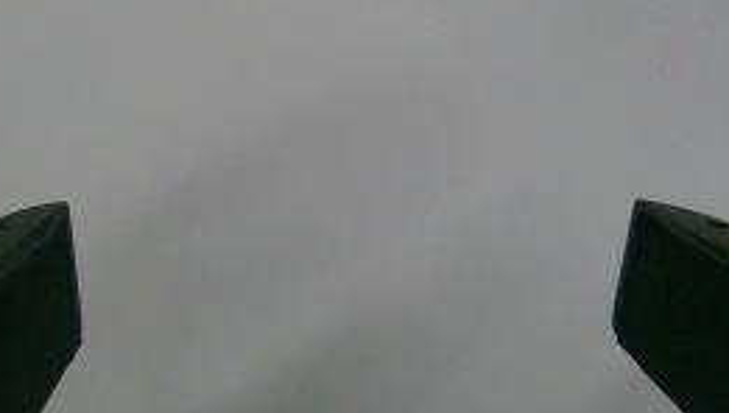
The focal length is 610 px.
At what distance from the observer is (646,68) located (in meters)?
0.181

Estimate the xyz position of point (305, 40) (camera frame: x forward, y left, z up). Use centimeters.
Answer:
(19.7, 2.0, 5.4)

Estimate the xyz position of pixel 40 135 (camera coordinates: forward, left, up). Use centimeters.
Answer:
(18.4, 10.5, 2.3)

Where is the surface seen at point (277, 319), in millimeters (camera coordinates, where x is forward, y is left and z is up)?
(148, 22, -28)

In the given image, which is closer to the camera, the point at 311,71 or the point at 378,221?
the point at 378,221

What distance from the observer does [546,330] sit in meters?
0.144

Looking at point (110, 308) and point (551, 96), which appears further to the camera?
point (551, 96)

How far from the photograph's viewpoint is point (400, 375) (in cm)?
14.0

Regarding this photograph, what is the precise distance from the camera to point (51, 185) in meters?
0.173

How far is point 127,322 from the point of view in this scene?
0.149 m

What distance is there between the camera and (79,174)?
17.4cm

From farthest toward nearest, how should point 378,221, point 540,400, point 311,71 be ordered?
point 311,71 → point 378,221 → point 540,400

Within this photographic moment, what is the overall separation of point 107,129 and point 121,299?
0.060 m

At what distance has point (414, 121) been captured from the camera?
177 mm

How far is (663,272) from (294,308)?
0.276 ft

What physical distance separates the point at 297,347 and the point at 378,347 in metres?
0.019

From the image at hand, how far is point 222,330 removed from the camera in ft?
0.483

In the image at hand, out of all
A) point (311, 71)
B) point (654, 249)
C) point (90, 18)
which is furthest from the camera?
point (90, 18)

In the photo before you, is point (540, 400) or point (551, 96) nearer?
point (540, 400)

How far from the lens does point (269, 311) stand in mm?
149

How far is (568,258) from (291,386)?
72 mm

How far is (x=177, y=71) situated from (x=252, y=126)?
0.038m

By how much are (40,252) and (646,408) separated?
0.398 feet
